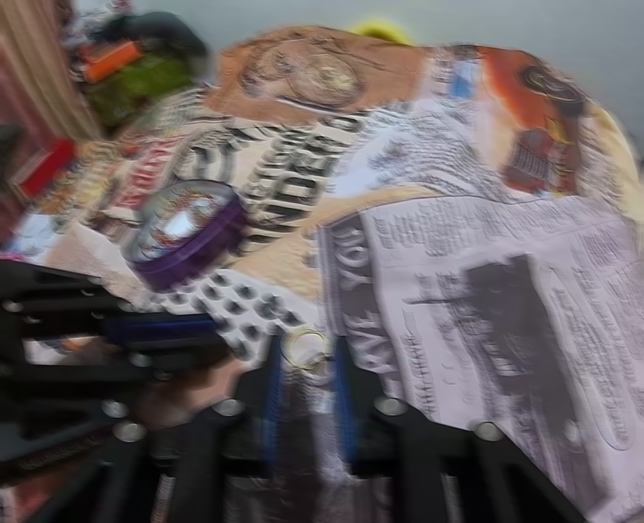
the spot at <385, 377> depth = 13.3 cm
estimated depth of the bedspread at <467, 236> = 19.5 cm
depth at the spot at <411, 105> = 34.3 cm
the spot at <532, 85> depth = 42.2 cm
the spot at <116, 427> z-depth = 8.3 cm
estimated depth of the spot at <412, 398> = 12.6 cm
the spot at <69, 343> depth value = 19.1 cm
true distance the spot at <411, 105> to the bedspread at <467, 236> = 22.6 cm
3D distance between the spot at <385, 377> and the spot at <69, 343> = 23.8 cm
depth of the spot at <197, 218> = 23.5 cm
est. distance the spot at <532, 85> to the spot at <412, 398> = 59.1 cm
